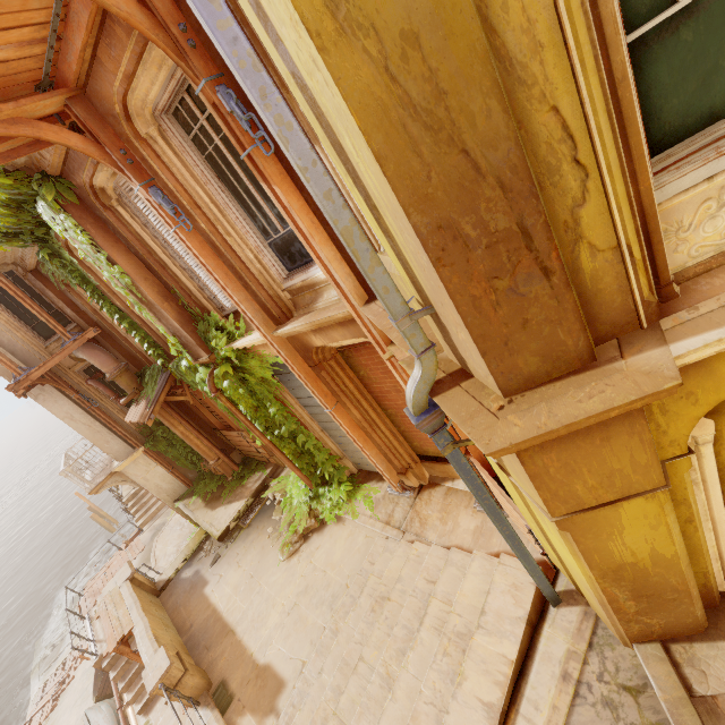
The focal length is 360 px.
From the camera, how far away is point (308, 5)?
3.98 feet

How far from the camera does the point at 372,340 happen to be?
4879 mm

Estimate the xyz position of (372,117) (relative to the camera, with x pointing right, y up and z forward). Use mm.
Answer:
(36, 928, 1371)

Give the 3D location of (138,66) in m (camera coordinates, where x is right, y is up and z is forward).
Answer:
(-2.49, 3.30, 4.04)

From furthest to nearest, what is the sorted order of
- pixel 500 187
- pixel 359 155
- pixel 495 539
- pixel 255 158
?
pixel 495 539 > pixel 255 158 > pixel 359 155 > pixel 500 187

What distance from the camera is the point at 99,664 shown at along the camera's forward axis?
13.0 m

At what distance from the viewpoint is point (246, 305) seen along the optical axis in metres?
5.86

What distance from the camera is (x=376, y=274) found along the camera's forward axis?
2.07 meters

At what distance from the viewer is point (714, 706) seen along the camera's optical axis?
2725 mm

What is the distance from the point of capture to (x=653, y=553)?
2482 mm

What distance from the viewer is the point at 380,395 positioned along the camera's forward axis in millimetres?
7027

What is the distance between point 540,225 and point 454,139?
1.68 feet

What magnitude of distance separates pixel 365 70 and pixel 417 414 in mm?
1868

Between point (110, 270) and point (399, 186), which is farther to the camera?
point (110, 270)

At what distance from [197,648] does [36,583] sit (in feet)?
156

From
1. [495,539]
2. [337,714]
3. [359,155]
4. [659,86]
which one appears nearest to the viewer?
[359,155]

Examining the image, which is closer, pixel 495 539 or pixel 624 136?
pixel 624 136

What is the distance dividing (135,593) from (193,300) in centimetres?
790

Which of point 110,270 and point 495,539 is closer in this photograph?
point 495,539

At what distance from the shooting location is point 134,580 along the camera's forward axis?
32.7 ft

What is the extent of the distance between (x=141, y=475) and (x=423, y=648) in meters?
12.4

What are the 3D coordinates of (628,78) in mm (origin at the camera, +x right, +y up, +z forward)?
(1068, 1141, 1457)

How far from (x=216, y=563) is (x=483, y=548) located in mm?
7551
